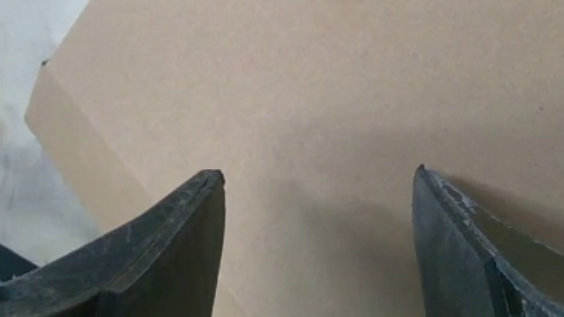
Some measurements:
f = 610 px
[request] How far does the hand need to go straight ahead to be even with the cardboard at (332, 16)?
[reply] 48 millimetres
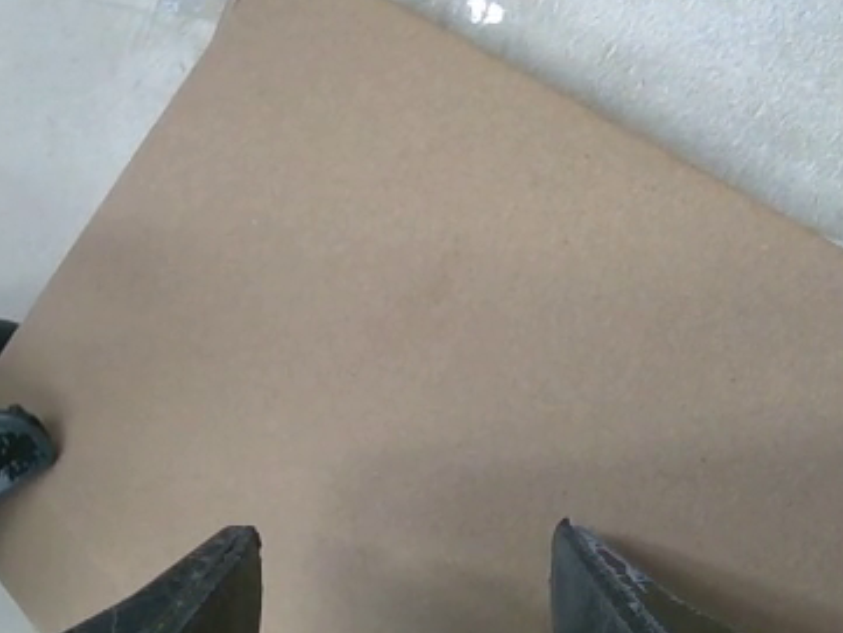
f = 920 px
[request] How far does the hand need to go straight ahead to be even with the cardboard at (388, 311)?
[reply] 48 millimetres
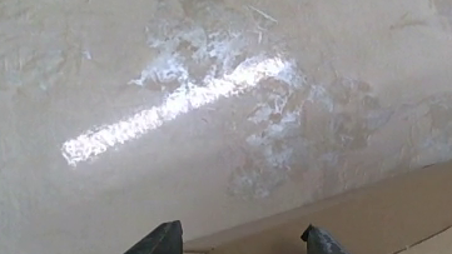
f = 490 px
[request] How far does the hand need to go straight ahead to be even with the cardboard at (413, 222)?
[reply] 23 millimetres
